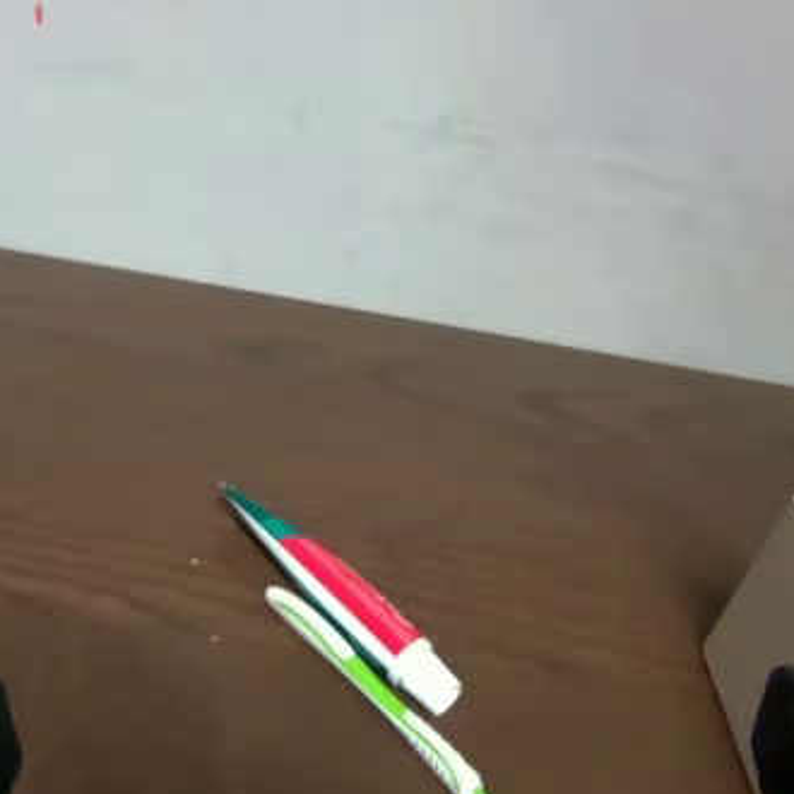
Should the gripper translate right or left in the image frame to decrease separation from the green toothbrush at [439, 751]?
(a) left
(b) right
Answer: (b)
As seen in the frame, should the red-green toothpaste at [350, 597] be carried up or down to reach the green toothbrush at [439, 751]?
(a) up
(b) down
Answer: (b)
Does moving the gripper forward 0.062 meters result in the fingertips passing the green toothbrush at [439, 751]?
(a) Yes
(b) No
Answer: (b)
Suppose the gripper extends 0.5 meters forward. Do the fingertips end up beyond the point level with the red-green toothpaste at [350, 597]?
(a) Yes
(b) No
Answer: (a)
